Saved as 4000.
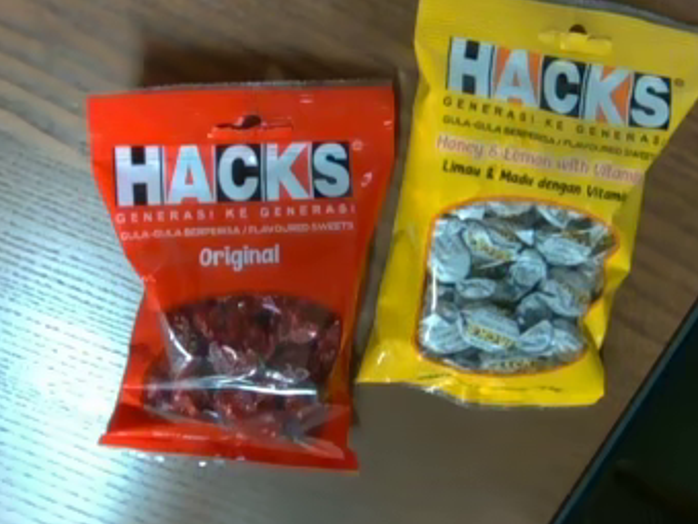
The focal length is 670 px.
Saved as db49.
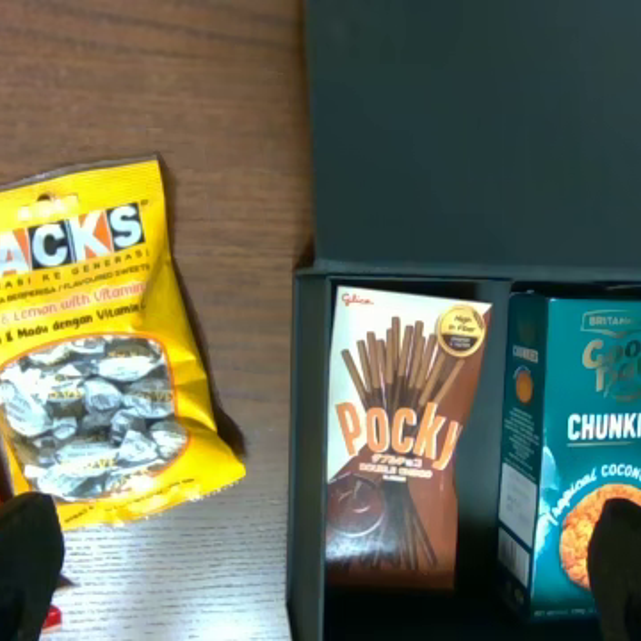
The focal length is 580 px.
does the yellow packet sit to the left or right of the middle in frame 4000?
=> Right
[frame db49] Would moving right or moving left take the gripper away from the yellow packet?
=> Right
